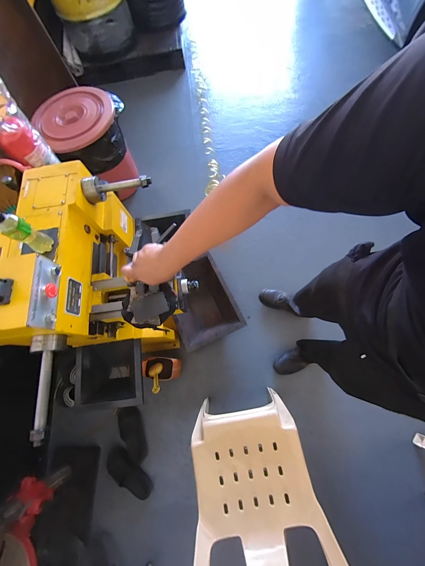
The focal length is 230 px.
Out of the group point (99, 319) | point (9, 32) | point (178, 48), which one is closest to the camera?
point (99, 319)

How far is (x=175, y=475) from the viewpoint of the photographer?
1.065m

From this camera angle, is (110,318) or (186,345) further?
(186,345)

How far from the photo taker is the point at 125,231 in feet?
3.472

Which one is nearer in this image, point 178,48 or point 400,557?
point 400,557

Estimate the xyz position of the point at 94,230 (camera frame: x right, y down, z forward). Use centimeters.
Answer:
(-46.9, -20.8, 89.6)

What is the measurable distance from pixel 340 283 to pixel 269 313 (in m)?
0.778

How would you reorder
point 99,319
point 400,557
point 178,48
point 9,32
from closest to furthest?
point 99,319 < point 400,557 < point 9,32 < point 178,48

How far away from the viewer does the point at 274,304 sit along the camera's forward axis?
130.2 centimetres

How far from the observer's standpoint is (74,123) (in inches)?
51.06

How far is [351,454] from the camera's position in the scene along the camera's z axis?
1.056 metres

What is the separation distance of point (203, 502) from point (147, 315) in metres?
0.618

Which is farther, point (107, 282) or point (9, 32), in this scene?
point (9, 32)

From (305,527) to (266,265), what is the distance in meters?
1.072

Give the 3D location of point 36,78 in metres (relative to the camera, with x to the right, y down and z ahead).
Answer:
(-1.229, -1.432, 1.581)

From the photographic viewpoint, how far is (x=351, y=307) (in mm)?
530

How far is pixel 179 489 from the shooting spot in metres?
1.042

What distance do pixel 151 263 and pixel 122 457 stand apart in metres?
1.142

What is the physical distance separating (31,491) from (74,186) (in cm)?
120.4

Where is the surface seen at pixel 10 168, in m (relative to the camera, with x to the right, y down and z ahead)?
(-0.900, -0.511, 1.009)

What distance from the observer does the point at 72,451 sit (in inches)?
43.60

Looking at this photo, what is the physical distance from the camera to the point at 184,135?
70.21 inches

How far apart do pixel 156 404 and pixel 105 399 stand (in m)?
0.362
